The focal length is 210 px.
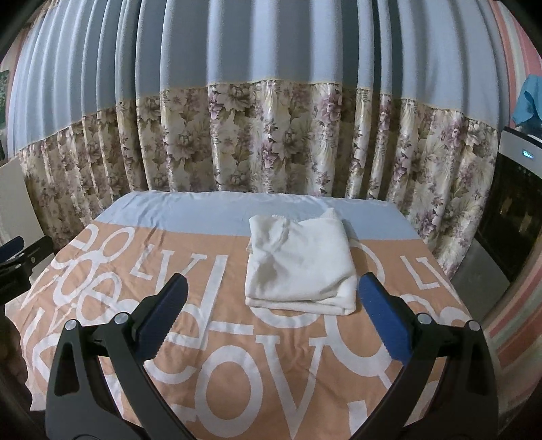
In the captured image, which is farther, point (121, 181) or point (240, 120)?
point (121, 181)

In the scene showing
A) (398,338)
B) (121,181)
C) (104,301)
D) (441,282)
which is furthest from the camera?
(121,181)

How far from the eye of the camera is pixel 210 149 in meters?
0.903

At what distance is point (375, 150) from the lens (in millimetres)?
735

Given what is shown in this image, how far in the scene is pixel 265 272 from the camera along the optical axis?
0.324 meters

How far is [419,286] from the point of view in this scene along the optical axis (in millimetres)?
341

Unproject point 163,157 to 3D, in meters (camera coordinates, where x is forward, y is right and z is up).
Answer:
(0.900, -0.529, 0.289)

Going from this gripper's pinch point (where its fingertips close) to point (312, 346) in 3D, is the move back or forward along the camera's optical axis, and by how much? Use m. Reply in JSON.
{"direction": "forward", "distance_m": 0.130}

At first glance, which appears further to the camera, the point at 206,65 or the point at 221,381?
the point at 206,65

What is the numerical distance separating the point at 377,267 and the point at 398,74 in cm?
74.3

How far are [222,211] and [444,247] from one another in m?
0.984

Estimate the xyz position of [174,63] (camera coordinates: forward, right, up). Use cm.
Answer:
(61.5, -39.2, 62.4)

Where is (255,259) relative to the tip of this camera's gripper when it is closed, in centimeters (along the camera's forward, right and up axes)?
(22.4, -2.8, -3.7)

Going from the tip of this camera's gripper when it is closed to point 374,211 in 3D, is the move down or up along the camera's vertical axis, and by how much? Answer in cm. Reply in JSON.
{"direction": "up", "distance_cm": 5.1}

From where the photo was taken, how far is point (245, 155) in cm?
90.1

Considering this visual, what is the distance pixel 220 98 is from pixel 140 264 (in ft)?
2.162

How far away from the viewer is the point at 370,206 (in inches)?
25.58

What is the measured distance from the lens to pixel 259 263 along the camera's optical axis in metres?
0.325

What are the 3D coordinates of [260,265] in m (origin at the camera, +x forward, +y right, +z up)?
(0.322, -0.017, -0.077)

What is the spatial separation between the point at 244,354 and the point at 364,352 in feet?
0.578

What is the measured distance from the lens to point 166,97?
26.26 inches

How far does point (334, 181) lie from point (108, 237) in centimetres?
84.7

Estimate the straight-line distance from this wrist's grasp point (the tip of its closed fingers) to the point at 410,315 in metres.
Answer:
0.085

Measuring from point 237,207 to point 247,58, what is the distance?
24.14 inches

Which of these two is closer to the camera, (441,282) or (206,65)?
(441,282)

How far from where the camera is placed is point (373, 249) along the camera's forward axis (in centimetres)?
45.7

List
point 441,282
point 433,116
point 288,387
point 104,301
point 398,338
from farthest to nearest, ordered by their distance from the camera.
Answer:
1. point 433,116
2. point 441,282
3. point 104,301
4. point 288,387
5. point 398,338
